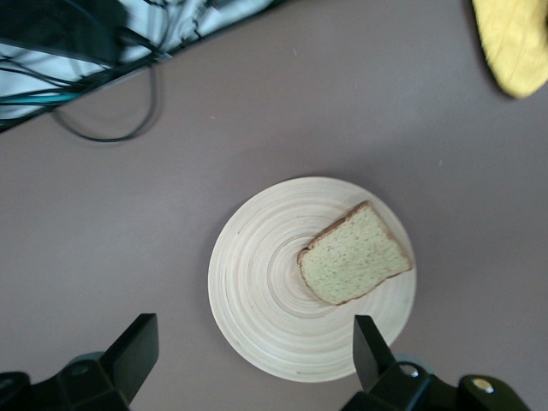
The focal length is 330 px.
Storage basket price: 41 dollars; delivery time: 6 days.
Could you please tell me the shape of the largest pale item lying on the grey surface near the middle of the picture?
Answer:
It is round.
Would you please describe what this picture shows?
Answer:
A slice of bread rests on a pale round plate with a swirling pattern on a grey surface, with black gripper fingers at the bottom, dark cables at the upper left and a yellow item at the upper right.
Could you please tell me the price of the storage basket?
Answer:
The storage basket costs 41 dollars.
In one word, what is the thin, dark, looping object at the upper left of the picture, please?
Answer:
Cable
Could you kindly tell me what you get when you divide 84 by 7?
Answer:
Dividing 84 by 7 gives 12.
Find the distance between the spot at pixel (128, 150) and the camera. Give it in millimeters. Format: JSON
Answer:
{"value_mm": 483}
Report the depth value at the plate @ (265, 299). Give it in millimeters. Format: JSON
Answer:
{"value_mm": 503}
